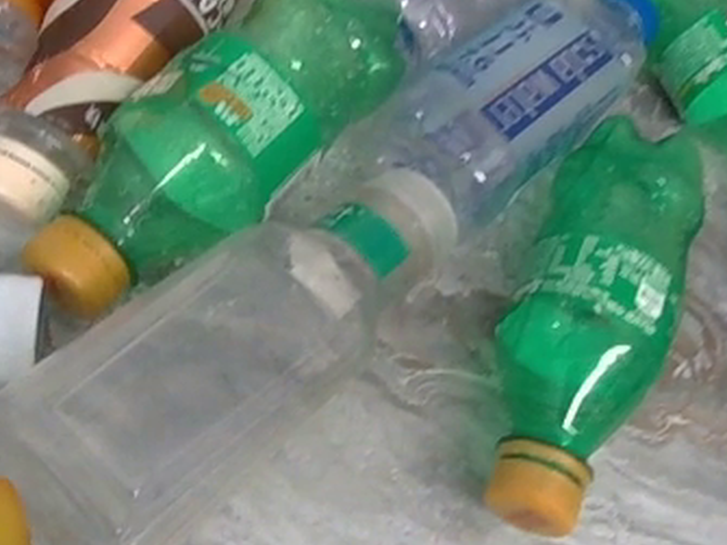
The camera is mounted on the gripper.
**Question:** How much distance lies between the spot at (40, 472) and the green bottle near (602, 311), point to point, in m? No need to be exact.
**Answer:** 0.17 m

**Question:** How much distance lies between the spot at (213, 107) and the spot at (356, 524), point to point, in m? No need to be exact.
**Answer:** 0.14 m

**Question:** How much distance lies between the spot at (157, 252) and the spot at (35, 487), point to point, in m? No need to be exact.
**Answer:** 0.08 m

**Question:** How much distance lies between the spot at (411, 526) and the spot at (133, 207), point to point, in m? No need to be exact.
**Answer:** 0.14 m

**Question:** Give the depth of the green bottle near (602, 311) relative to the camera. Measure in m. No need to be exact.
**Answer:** 0.28 m

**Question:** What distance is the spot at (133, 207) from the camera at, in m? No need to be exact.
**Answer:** 0.26 m

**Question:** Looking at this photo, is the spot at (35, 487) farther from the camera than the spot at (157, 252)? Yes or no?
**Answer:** No

